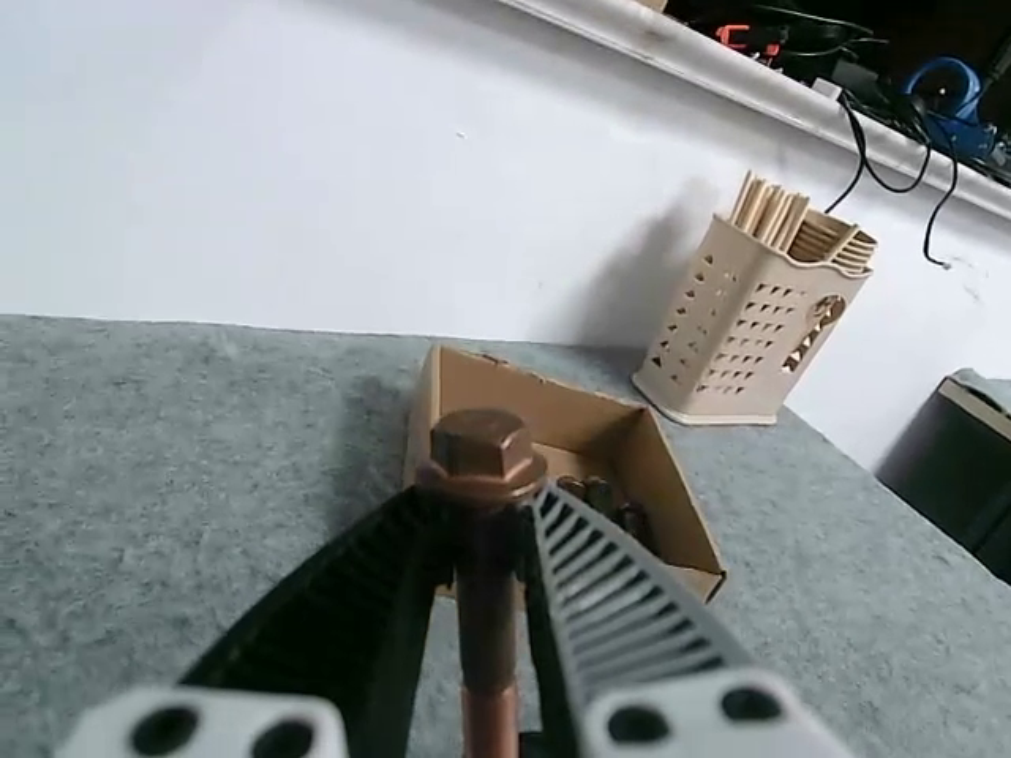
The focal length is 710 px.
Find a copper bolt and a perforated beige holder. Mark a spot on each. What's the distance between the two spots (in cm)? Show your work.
Copper bolt: at (482, 586), depth ≈ 12.0 cm
Perforated beige holder: at (762, 324), depth ≈ 55.9 cm
Difference in the image plane ≈ 21.8 cm
Depth difference = 55.9 − 12.0 = 43.9 cm
Total distance = √(difference in the image plane² + depth difference²) = √(21.8² + 43.9²) = 49.0 cm
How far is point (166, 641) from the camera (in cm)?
26.4
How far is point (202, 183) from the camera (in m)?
0.404
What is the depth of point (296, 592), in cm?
9.6
